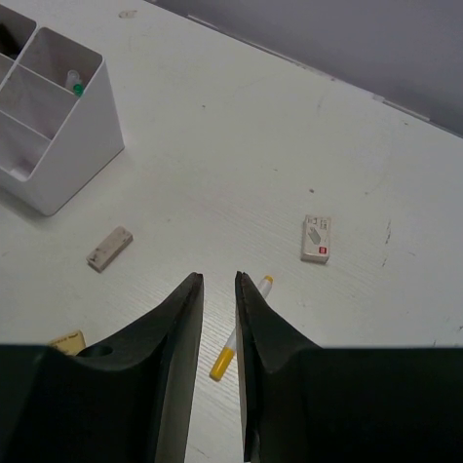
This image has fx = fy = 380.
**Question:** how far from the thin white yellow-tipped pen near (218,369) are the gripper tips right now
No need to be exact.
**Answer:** approximately 25 cm

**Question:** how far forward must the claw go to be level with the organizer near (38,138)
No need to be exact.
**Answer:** approximately 26 cm

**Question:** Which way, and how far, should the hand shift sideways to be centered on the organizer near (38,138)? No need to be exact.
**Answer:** left 21 cm

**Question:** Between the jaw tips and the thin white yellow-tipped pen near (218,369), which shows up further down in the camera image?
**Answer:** the thin white yellow-tipped pen near (218,369)

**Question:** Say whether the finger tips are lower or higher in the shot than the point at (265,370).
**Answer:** higher

